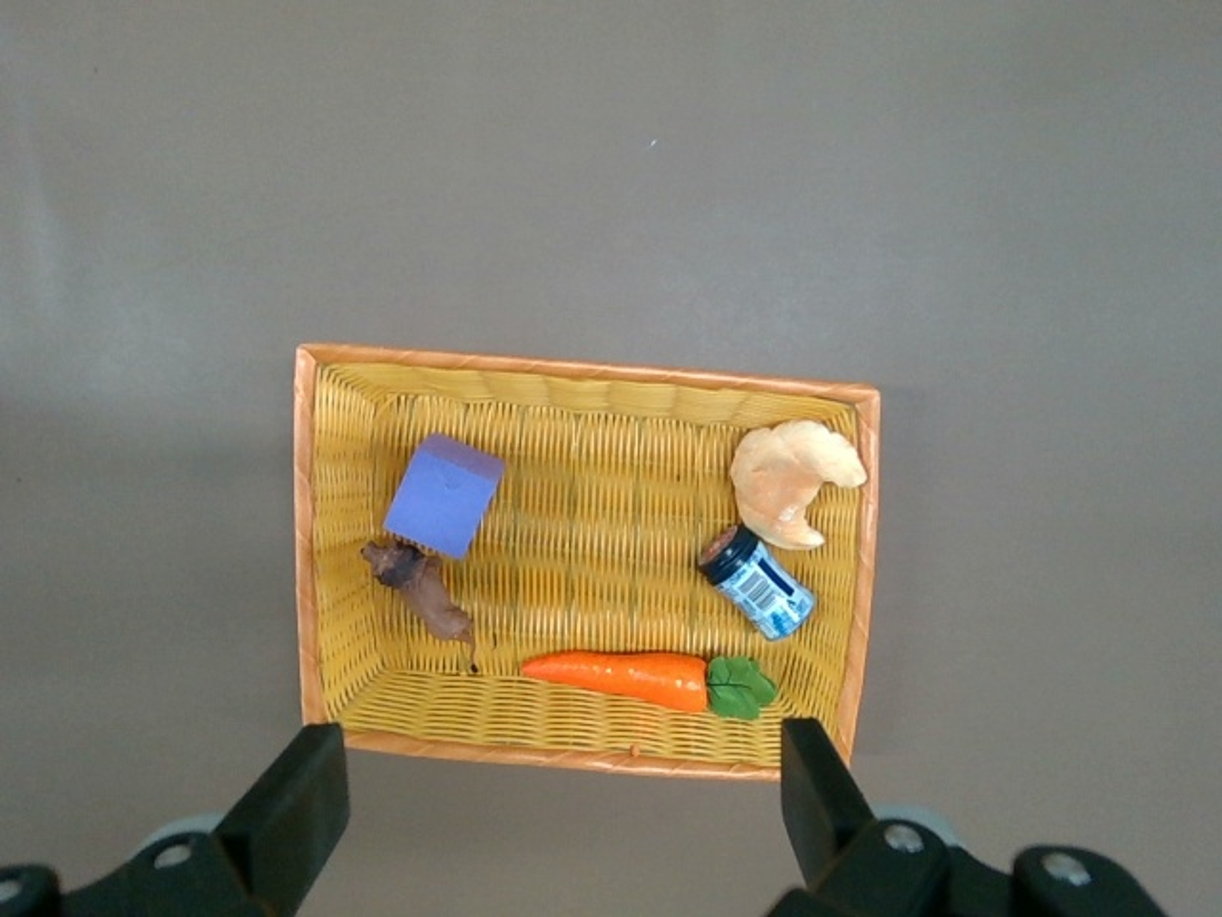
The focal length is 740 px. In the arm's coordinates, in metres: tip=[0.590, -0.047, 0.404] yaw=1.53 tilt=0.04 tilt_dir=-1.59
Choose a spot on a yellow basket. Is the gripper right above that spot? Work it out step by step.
Yellow basket: at (613, 495)
Spot straight below the gripper: (614, 478)
Gap right in the image: about 0.000 m
Gap up in the image: about -0.013 m
Image right, in the arm's axes = (cos(yaw), sin(yaw)) = (cos(1.53), sin(1.53)) = (0.041, 0.999)
Image up, in the arm's axes = (-sin(yaw), cos(yaw)) = (-0.999, 0.041)
Move = gap right * image right + gap up * image up = 0.000 * (0.041, 0.999) + (-0.013) * (-0.999, 0.041) = (0.013, -0.001) m
New position = tip + move = (0.590, -0.047) + (0.013, -0.001) = (0.603, -0.048) m
Length of the move = sqrt(0.013^2 + (-0.001)^2) = 0.013 m
Lined up (within 0.02 m)? 0.013 < 0.02, so yes
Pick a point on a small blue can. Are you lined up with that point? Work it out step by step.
Small blue can: at (739, 564)
Spot straight below the gripper: (614, 478)
Gap right in the image: about 0.089 m
Gap up in the image: about -0.056 m
Image right, in the arm's axes = (cos(yaw), sin(yaw)) = (cos(1.53), sin(1.53)) = (0.041, 0.999)
Image up, in the arm's axes = (-sin(yaw), cos(yaw)) = (-0.999, 0.041)
Move = gap right * image right + gap up * image up = 0.089 * (0.041, 0.999) + (-0.056) * (-0.999, 0.041) = (0.060, 0.087) m
New position = tip + move = (0.590, -0.047) + (0.060, 0.087) = (0.650, 0.040) m
Length of the move = sqrt(0.060^2 + 0.087^2) = 0.106 m
Lined up (within 0.02 m)? 0.106 >= 0.02, so no
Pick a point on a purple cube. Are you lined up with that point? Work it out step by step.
Purple cube: at (451, 478)
Spot straight below the gripper: (614, 478)
Gap right in the image: about -0.109 m
Gap up in the image: about 0.011 m
Image right, in the arm's axes = (cos(yaw), sin(yaw)) = (cos(1.53), sin(1.53)) = (0.041, 0.999)
Image up, in the arm's axes = (-sin(yaw), cos(yaw)) = (-0.999, 0.041)
Move = gap right * image right + gap up * image up = -0.109 * (0.041, 0.999) + 0.011 * (-0.999, 0.041) = (-0.015, -0.108) m
New position = tip + move = (0.590, -0.047) + (-0.015, -0.108) = (0.575, -0.155) m
Length of the move = sqrt((-0.015)^2 + (-0.108)^2) = 0.109 m
Lined up (within 0.02 m)? 0.109 >= 0.02, so no
